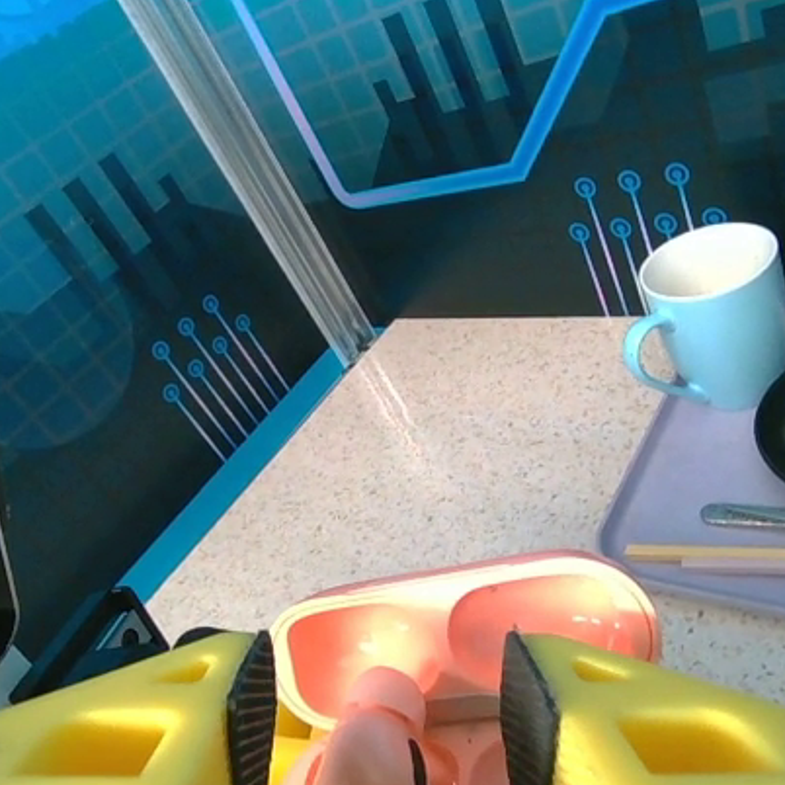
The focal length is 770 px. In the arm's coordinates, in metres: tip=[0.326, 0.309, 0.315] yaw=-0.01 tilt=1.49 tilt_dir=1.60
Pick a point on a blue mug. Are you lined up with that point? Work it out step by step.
Blue mug: pixel (709, 313)
Where the gripper would land if lowered straight down: below the picture
Offset right in the picture ≈ 0.123 m
Offset up in the picture ≈ 0.353 m
Picture right, in the arm's axes = (cos(yaw), sin(yaw)) = (cos(-0.01), sin(-0.01)) = (1.000, -0.010)
Picture up, in the arm's axes = (-sin(yaw), cos(yaw)) = (0.010, 1.000)
Move = offset right · picture right + offset up · picture up = 0.123 · (1.000, -0.010) + 0.353 · (0.010, 1.000) = (0.127, 0.352) m
Target = tip + move = (0.326, 0.309) + (0.127, 0.352) = (0.453, 0.661) m
Distance to move = √(0.127² + 0.352²) = 0.374 m
Lined up (within 0.02 m)? 0.374 ≥ 0.02, so no
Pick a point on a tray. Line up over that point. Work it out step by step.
Tray: pixel (666, 500)
Where the gripper would land if lowered straight down: below the picture
Offset right in the picture ≈ 0.059 m
Offset up in the picture ≈ 0.312 m
Picture right, in the arm's axes = (cos(yaw), sin(yaw)) = (cos(-0.01), sin(-0.01)) = (1.000, -0.010)
Picture up, in the arm's axes = (-sin(yaw), cos(yaw)) = (0.010, 1.000)
Move = offset right · picture right + offset up · picture up = 0.059 · (1.000, -0.010) + 0.312 · (0.010, 1.000) = (0.062, 0.311) m
Target = tip + move = (0.326, 0.309) + (0.062, 0.311) = (0.388, 0.620) m
Distance to move = √(0.062² + 0.311²) = 0.317 m
Lined up before moving (within 0.02 m)? 0.317 ≥ 0.02, so no
